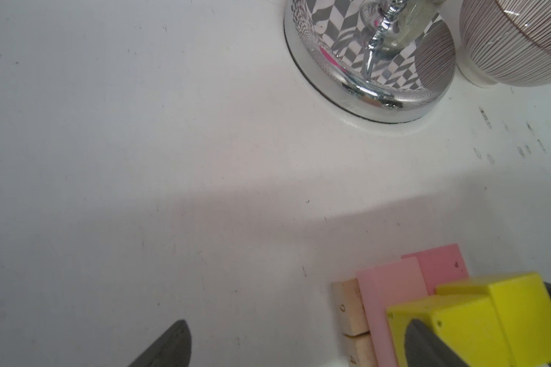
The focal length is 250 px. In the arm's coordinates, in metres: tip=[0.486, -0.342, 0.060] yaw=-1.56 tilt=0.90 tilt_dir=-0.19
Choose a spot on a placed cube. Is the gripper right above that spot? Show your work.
Placed cube: pixel (526, 313)
Spot straight below the gripper: (272, 327)
Offset right in the picture ≈ 0.092 m
Offset up in the picture ≈ 0.006 m
Picture right, in the arm's axes = (cos(yaw), sin(yaw)) = (cos(-1.56), sin(-1.56)) = (0.011, -1.000)
Picture up, in the arm's axes = (-sin(yaw), cos(yaw)) = (1.000, 0.011)
Move = offset right × picture right + offset up × picture up = 0.092 × (0.011, -1.000) + 0.006 × (1.000, 0.011) = (0.007, -0.092) m
Goal = tip + move = (0.486, -0.342) + (0.007, -0.092) = (0.493, -0.434) m
Distance to move = √(0.007² + (-0.092)²) = 0.092 m
Lined up (within 0.02 m)? 0.092 ≥ 0.02, so no
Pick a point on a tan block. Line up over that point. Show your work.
Tan block: pixel (345, 289)
Spot straight below the gripper: (272, 327)
Offset right in the picture ≈ 0.036 m
Offset up in the picture ≈ 0.017 m
Picture right, in the arm's axes = (cos(yaw), sin(yaw)) = (cos(-1.56), sin(-1.56)) = (0.011, -1.000)
Picture up, in the arm's axes = (-sin(yaw), cos(yaw)) = (1.000, 0.011)
Move = offset right × picture right + offset up × picture up = 0.036 × (0.011, -1.000) + 0.017 × (1.000, 0.011) = (0.017, -0.036) m
Goal = tip + move = (0.486, -0.342) + (0.017, -0.036) = (0.503, -0.378) m
Distance to move = √(0.017² + (-0.036)²) = 0.040 m
Lined up before the move (within 0.02 m)? 0.040 ≥ 0.02, so no
